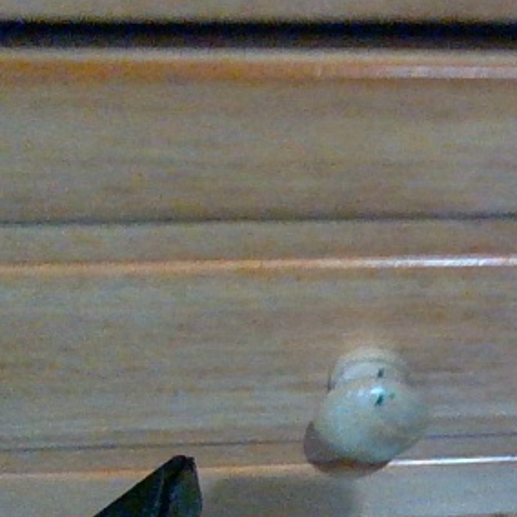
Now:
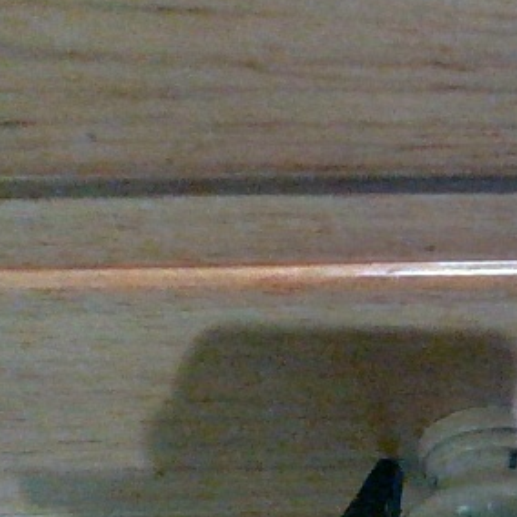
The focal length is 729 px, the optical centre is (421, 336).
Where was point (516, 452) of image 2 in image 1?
moved
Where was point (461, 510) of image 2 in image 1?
moved
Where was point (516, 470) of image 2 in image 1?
moved
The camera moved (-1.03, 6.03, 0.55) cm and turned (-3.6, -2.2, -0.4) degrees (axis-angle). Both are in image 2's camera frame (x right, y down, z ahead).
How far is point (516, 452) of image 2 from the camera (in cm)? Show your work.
Same point in image 1: it moved, so can't triangulate
Estimated depth ≈ 8.8 cm
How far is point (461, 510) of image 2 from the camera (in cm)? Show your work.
Same point in image 1: it moved, so can't triangulate
Estimated depth ≈ 8.2 cm
